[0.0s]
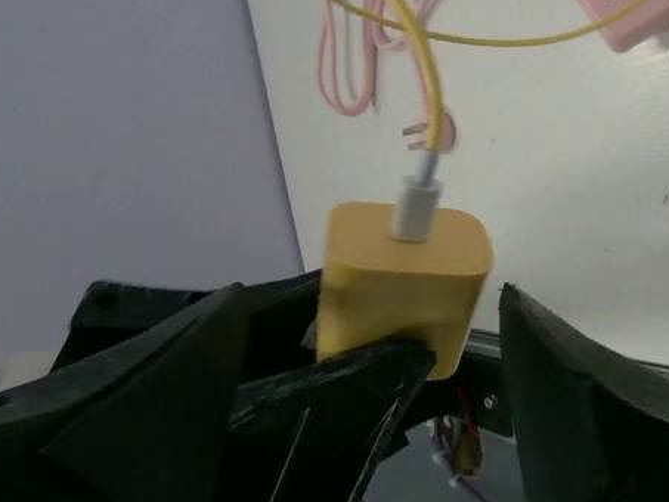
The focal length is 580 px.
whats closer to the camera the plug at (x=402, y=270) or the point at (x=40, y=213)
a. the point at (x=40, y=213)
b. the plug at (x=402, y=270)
b

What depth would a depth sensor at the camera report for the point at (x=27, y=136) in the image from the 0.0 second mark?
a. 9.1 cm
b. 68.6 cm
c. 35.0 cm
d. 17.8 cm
b

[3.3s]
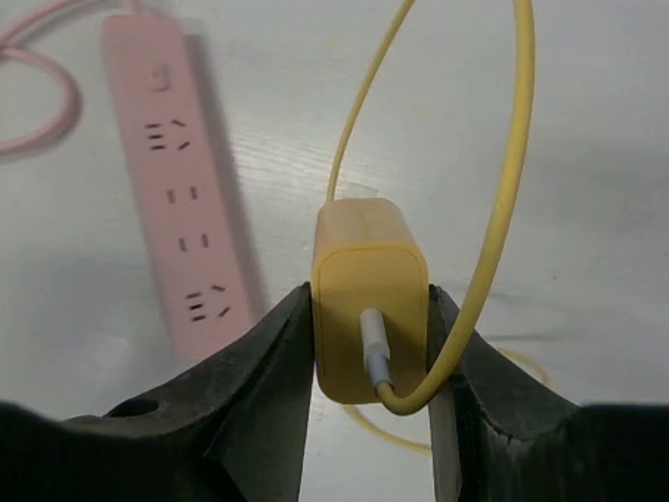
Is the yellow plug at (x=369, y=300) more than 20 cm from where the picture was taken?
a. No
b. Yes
a

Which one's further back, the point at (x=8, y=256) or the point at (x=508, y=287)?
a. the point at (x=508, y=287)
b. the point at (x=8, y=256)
b

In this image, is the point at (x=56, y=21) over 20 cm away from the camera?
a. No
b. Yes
b

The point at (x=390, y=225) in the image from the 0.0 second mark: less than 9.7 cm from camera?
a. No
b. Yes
a

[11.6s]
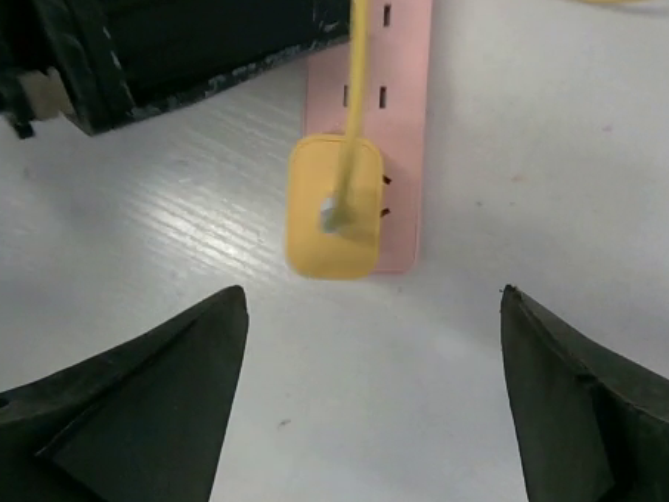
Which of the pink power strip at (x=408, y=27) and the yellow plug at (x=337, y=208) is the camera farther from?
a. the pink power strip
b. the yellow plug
a

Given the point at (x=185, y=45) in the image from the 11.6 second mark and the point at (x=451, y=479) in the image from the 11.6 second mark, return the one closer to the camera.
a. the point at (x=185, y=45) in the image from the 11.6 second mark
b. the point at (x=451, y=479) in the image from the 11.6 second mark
a

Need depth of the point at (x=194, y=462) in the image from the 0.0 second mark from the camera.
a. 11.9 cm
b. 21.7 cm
a

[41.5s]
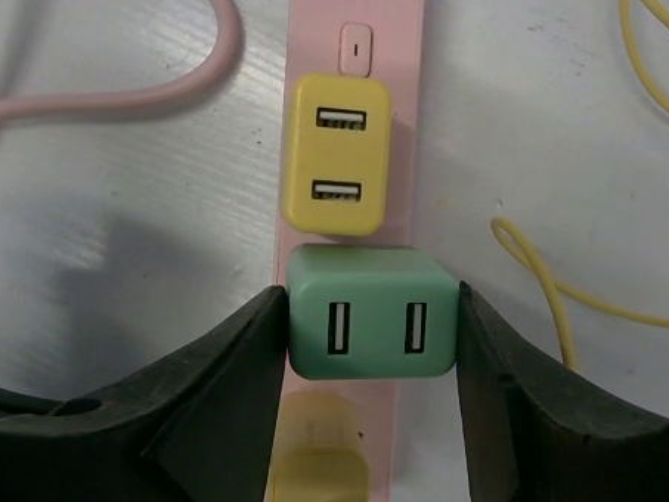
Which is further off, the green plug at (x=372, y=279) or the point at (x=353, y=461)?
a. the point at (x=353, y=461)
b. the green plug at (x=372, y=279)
a

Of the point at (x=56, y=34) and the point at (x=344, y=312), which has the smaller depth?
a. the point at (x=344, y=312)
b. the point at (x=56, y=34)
a

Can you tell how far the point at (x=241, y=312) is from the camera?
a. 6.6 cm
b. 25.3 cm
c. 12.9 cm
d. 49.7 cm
c

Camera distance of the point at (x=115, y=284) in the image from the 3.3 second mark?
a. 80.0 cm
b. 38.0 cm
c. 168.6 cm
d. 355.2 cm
b

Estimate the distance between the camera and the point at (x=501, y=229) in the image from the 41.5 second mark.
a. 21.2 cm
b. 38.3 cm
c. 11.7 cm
a

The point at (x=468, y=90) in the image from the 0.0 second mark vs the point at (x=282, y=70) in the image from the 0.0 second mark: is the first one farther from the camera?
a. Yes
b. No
b

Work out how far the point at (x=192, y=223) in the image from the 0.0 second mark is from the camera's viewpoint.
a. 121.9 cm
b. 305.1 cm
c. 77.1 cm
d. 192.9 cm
c

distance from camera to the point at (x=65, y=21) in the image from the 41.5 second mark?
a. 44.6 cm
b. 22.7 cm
b

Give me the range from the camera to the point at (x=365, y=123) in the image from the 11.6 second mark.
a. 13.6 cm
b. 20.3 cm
b

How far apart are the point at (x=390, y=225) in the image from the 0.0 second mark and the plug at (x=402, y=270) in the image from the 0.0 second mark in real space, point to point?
1.5 cm.

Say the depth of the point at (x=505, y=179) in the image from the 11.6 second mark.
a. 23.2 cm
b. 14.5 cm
a

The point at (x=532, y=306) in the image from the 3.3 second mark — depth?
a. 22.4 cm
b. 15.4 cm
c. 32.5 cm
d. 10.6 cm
c

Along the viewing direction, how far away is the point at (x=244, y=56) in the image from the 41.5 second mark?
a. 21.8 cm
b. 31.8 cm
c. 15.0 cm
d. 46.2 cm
a

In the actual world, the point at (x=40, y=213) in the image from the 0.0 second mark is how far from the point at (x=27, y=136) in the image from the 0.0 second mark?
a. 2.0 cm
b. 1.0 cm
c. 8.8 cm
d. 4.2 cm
c

